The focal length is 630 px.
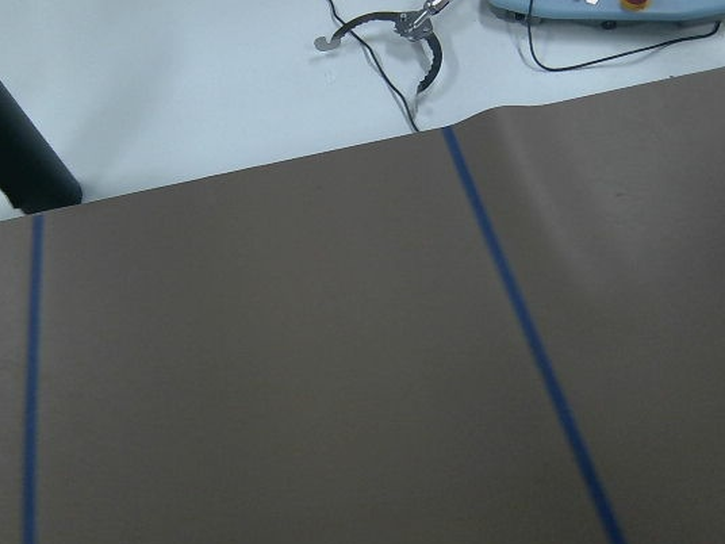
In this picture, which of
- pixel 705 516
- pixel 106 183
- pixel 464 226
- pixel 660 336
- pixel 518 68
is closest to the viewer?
pixel 705 516

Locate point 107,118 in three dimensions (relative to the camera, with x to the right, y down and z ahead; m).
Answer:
(-0.312, -0.188, 0.756)

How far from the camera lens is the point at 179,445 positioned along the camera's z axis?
46.9 centimetres

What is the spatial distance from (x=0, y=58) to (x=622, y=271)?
807mm

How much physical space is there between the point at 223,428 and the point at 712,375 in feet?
1.19

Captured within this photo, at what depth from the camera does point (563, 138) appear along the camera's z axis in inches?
22.98

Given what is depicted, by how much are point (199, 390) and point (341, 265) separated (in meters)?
0.15

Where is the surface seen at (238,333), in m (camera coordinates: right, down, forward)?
(-0.101, 0.050, 0.510)

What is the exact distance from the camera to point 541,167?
57.1cm

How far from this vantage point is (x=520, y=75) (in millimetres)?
760

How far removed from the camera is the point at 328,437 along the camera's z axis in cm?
46.6

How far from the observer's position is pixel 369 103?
74.8 cm

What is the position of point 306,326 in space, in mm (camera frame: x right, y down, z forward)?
(-46, 45, 510)

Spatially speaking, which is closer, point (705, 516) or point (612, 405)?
point (705, 516)

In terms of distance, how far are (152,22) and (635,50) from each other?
62.0 centimetres

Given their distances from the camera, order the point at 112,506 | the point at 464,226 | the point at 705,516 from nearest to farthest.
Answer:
the point at 705,516, the point at 112,506, the point at 464,226

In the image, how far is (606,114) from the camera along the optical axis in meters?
0.59

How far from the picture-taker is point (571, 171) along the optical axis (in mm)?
566

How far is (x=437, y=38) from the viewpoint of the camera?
0.78 m

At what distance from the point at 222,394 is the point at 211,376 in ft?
0.06

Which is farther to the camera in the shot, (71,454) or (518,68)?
(518,68)

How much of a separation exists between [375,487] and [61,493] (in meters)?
0.23
